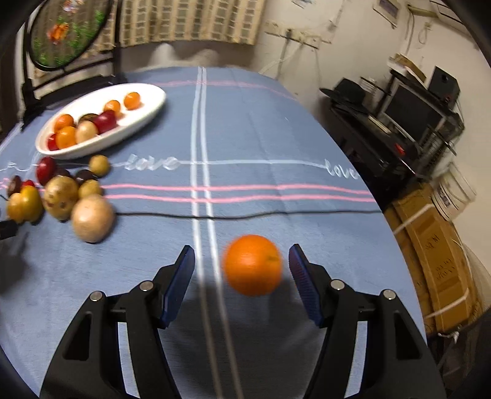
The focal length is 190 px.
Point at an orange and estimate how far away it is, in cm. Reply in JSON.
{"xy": [251, 259], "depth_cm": 11.3}
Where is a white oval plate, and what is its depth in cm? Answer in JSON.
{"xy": [152, 96], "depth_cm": 28.3}
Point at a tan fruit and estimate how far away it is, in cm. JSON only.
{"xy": [92, 215], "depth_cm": 12.0}
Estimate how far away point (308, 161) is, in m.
0.233
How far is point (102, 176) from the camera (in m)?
0.177
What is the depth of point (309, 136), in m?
0.283
